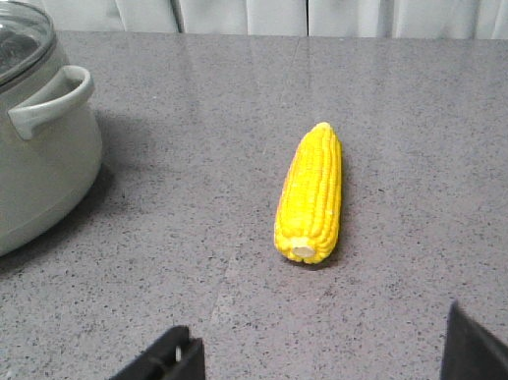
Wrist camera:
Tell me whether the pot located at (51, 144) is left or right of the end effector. left
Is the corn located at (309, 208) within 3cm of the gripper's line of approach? No
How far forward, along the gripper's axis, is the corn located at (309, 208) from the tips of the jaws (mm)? 256
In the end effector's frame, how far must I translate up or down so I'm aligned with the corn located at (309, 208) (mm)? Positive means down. 49
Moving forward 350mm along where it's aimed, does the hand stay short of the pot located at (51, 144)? No
